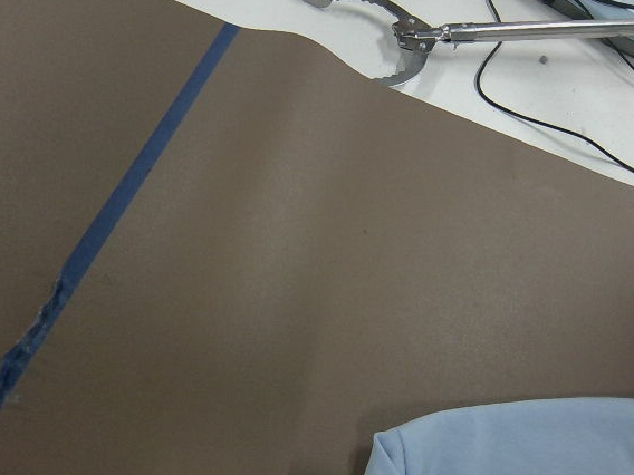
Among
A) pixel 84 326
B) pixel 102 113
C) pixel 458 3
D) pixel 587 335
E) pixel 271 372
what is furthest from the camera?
pixel 458 3

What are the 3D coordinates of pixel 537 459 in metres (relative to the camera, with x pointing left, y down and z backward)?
(-0.122, 0.124, -0.282)

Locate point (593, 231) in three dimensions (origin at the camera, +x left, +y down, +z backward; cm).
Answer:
(-20.8, -0.5, -38.5)

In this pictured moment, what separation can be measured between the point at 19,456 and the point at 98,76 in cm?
19.5

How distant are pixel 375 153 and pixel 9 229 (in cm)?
21.1

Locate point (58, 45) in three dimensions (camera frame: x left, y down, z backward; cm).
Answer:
(14.1, -10.5, -29.0)

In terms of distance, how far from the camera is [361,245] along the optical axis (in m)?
0.308

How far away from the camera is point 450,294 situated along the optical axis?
1.041 feet

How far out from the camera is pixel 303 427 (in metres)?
0.255

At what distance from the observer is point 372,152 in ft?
1.114

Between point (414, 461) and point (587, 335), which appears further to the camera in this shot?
point (587, 335)

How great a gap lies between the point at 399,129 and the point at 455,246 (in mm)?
89

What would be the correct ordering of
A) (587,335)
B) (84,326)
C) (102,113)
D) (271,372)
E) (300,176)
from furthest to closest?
(587,335) > (300,176) > (102,113) > (271,372) > (84,326)

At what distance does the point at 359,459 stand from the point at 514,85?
1.581 ft

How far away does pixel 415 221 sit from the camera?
33.0cm

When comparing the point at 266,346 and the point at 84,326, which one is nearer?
the point at 84,326

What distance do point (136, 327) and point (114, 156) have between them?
0.092 m

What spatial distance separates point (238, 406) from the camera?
24.9 cm

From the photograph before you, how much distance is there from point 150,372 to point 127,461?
3.8 cm

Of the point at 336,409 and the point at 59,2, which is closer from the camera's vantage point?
the point at 336,409

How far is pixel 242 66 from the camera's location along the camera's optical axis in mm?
329

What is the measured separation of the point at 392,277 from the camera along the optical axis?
308mm

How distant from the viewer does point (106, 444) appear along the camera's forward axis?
224mm
